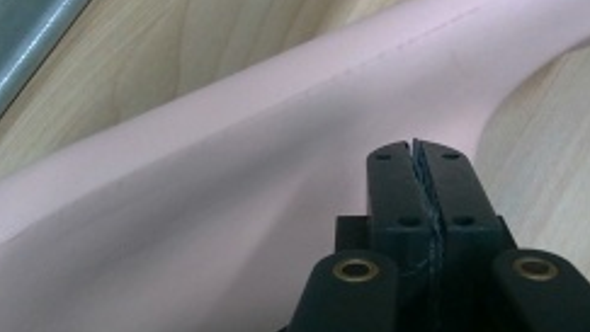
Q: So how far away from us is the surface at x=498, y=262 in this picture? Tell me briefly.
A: The distance between the lens and the surface at x=498, y=262 is 0.08 metres.
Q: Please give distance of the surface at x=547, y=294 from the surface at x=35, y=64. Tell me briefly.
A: The estimated distance from the surface at x=35, y=64 to the surface at x=547, y=294 is 0.21 metres.
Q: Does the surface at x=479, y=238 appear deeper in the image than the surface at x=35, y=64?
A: no
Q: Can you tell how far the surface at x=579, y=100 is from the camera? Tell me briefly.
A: The surface at x=579, y=100 has a depth from the camera of 0.21 metres.
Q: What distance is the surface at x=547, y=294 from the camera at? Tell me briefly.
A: The range from the camera to the surface at x=547, y=294 is 0.07 metres.
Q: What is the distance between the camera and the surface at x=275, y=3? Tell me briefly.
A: The estimated depth of the surface at x=275, y=3 from the camera is 0.22 metres.
